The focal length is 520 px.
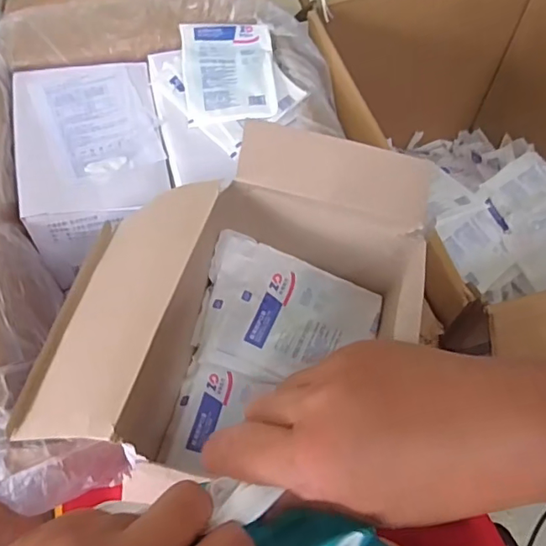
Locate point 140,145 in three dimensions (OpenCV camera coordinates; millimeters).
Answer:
(-183, -172, 733)

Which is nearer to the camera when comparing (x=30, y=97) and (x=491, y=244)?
(x=30, y=97)

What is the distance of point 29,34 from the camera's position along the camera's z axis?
0.789 meters

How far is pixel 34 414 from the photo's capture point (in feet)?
1.605

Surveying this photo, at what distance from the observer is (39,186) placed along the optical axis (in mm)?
675

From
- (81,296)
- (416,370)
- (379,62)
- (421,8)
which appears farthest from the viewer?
(379,62)

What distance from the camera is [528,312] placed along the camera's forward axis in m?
0.557

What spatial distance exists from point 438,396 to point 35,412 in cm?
42.5

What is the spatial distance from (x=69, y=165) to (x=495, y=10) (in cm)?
85.4

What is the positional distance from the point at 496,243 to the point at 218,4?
0.568 metres

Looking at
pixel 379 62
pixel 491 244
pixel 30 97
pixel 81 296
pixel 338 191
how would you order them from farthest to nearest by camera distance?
1. pixel 379 62
2. pixel 491 244
3. pixel 30 97
4. pixel 81 296
5. pixel 338 191

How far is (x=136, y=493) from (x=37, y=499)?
0.602 feet

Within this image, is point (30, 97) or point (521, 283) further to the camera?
point (521, 283)

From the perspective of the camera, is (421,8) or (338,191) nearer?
(338,191)

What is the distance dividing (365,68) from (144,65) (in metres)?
0.679

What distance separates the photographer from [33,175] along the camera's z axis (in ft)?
2.247

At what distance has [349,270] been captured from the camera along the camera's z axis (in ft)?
1.884

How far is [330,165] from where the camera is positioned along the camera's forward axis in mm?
473

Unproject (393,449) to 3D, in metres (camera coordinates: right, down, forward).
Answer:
(0.043, 0.063, 0.177)

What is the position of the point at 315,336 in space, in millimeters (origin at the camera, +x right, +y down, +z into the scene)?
(48, 74, 578)

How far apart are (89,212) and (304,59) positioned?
1.304 ft

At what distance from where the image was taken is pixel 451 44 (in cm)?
114.3

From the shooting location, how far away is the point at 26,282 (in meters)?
0.622
